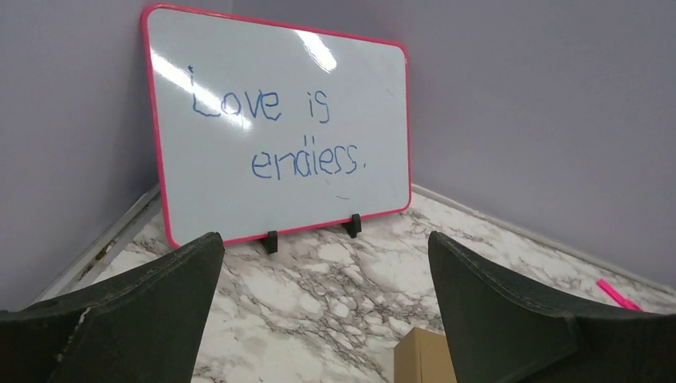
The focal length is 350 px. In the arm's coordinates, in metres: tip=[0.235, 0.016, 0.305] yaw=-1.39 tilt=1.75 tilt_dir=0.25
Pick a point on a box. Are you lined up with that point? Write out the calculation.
Box: at (423, 365)
Spot straight below the gripper: below the picture
Gap right in the picture ≈ 0.192 m
Gap up in the picture ≈ 0.075 m
Picture right, in the arm's axes = (cos(yaw), sin(yaw)) = (cos(-1.39), sin(-1.39)) = (0.180, -0.984)
Picture up, in the arm's axes = (-sin(yaw), cos(yaw)) = (0.984, 0.180)
Move = gap right * picture right + gap up * picture up = 0.192 * (0.180, -0.984) + 0.075 * (0.984, 0.180) = (0.108, -0.175) m
Target = tip + move = (0.235, 0.016) + (0.108, -0.175) = (0.343, -0.159) m
Length of the move = sqrt(0.108^2 + (-0.175)^2) = 0.206 m
Lined up (within 0.02 m)? 0.206 >= 0.02, so no
